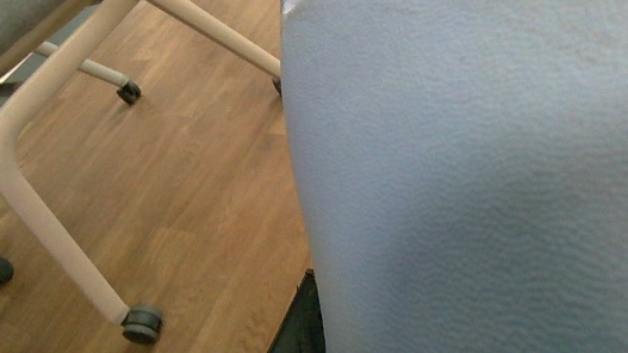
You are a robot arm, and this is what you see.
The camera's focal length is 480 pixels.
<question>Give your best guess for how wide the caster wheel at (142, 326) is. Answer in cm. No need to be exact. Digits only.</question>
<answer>6</answer>
